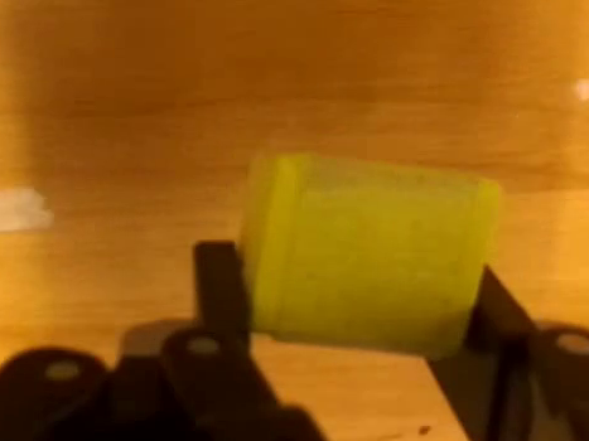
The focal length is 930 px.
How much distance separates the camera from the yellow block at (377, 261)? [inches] 5.7 inches
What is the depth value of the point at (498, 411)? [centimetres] 14.3 centimetres
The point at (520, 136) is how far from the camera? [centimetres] 27.7 centimetres
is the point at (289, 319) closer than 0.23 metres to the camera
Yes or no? yes
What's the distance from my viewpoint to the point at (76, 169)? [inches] 10.6 inches
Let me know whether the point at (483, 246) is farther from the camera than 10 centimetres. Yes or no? yes
